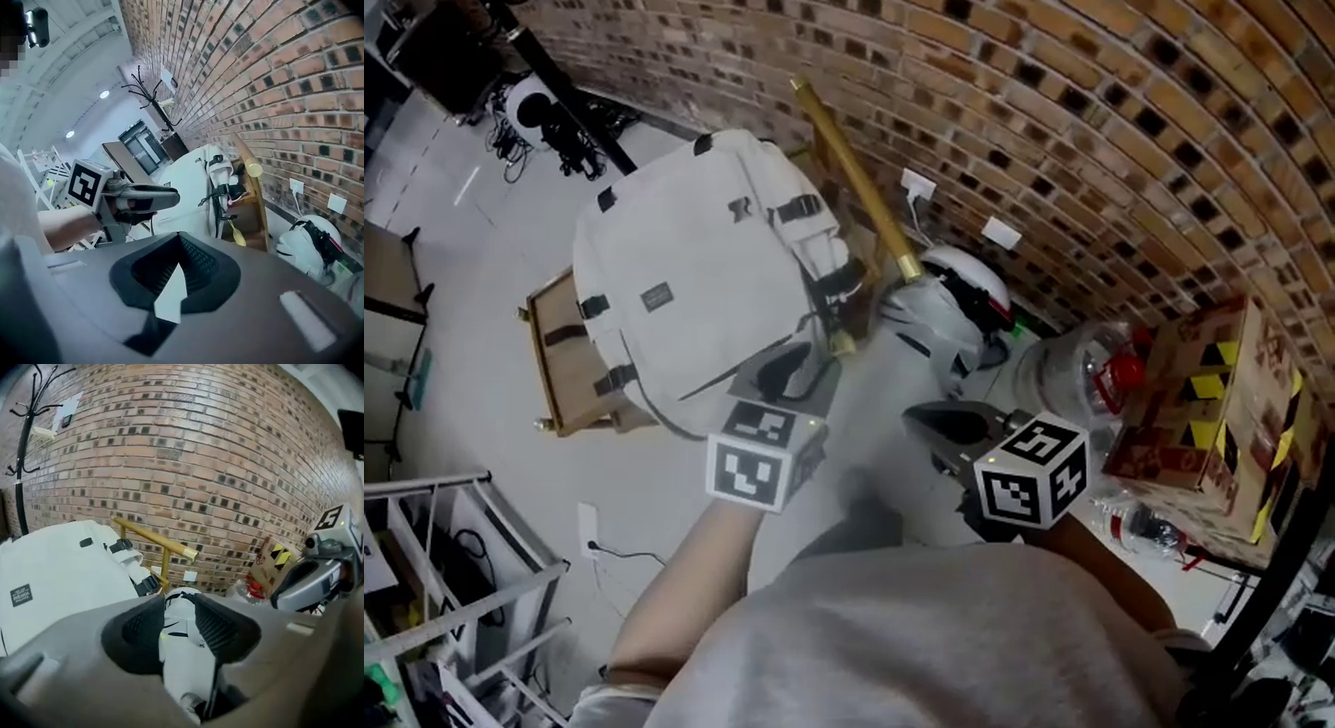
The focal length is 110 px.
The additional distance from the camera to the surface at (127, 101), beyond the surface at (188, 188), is 386.0 cm.
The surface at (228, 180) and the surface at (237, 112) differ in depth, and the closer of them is the surface at (228, 180).
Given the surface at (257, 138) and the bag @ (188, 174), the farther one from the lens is the surface at (257, 138).
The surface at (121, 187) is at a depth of 18.0 cm.
